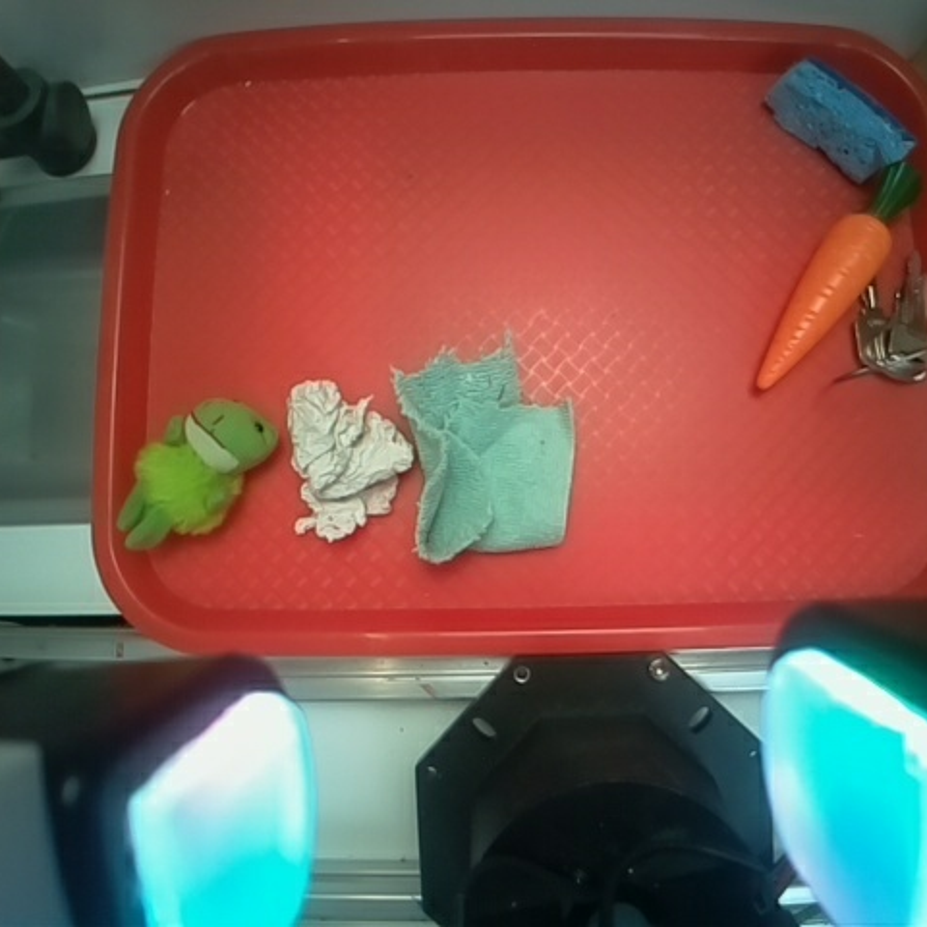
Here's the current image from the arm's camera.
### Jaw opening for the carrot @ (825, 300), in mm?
27 millimetres

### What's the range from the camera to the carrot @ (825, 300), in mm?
287 millimetres

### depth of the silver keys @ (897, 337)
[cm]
29.8 centimetres

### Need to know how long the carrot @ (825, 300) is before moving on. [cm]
12.4 centimetres

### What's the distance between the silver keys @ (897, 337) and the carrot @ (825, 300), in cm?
4.4 centimetres

